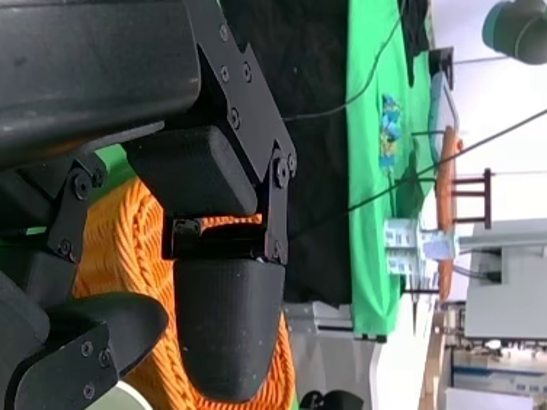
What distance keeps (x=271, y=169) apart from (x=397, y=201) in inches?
41.10

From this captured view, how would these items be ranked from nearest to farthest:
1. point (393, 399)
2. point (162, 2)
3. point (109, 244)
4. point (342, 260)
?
point (162, 2)
point (109, 244)
point (342, 260)
point (393, 399)

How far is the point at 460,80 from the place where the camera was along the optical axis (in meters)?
2.102

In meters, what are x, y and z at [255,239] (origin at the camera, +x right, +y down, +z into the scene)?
(-0.004, 0.008, 0.134)

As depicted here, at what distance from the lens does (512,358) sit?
5.654 m

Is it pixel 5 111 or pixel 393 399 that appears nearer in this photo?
pixel 5 111

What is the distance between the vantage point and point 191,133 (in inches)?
4.74

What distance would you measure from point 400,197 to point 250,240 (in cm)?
106.3

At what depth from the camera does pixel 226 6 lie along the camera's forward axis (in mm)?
894

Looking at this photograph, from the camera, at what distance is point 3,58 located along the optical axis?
6.6 centimetres

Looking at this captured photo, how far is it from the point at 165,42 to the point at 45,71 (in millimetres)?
25

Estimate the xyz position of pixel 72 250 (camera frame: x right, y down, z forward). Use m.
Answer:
(-0.046, 0.010, 0.127)

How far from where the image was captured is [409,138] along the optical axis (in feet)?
4.171

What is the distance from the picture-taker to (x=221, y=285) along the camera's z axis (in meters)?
0.128

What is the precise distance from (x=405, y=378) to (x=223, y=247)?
1442mm

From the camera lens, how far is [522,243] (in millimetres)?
1588

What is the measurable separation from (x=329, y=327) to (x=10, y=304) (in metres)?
1.070

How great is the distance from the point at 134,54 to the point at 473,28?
209.1 cm

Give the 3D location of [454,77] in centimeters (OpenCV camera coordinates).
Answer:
(62.5, -43.8, 210.2)

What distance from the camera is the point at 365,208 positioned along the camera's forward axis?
100.1cm

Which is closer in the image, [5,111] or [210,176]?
[5,111]

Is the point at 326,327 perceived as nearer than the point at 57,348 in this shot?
No

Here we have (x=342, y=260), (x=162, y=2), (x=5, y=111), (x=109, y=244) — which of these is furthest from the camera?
(x=342, y=260)
